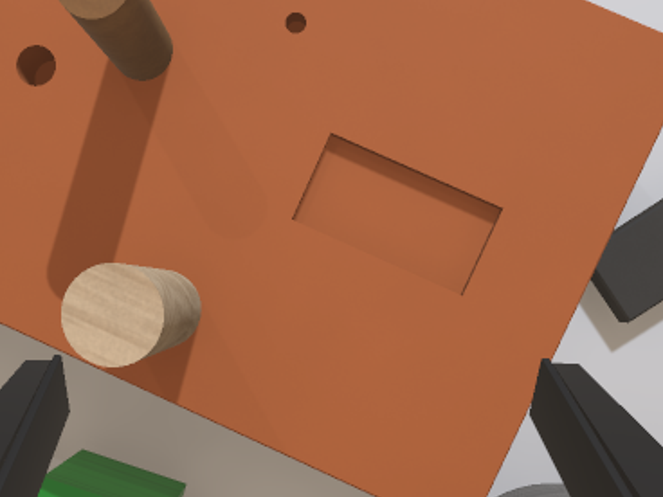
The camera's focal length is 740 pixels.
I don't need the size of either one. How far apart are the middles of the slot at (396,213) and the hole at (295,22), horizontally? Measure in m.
Approx. 0.05 meters.

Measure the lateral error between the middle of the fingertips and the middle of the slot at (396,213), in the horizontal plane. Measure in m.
Approx. 0.04 meters.

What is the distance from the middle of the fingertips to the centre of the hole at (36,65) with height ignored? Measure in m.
Approx. 0.10 meters.

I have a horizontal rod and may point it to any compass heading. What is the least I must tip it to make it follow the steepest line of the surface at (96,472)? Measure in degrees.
Approx. 90 degrees.

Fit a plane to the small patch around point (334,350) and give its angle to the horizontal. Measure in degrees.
Approx. 0 degrees.

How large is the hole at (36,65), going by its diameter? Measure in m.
Approx. 0.01 meters.

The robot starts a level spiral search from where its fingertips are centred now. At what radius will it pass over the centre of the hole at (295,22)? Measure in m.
Approx. 0.08 meters.

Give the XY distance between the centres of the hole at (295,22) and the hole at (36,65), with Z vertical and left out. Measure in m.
Approx. 0.06 meters.

